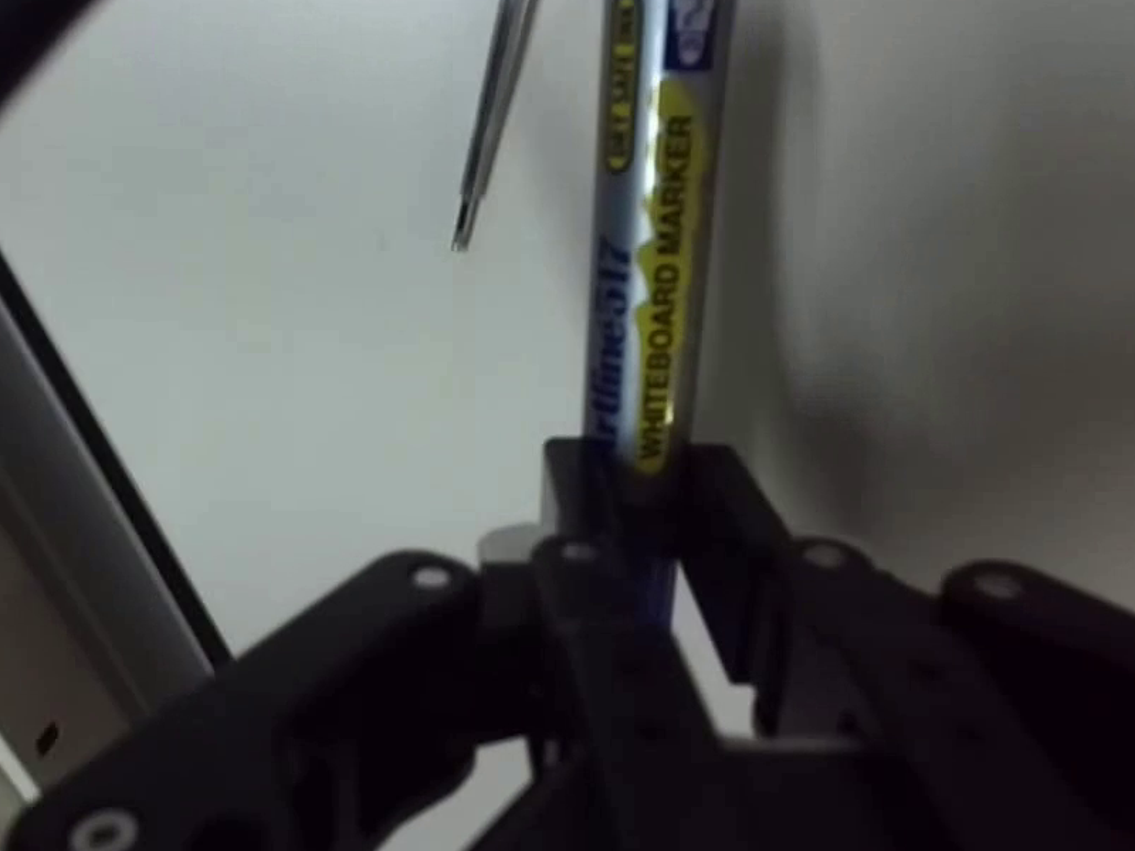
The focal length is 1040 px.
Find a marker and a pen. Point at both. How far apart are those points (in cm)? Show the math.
Marker: pixel (666, 189), depth ≈ 14.8 cm
Pen: pixel (495, 90), depth ≈ 23.6 cm
Difference across the image ≈ 4.5 cm
Depth difference = 23.6 − 14.8 = 8.8 cm
Total distance = √(difference across the image² + depth difference²) = √(4.5² + 8.8²) = 9.9 cm
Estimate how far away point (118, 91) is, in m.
0.26
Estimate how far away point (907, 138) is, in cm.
22.8
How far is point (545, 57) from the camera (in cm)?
23.5
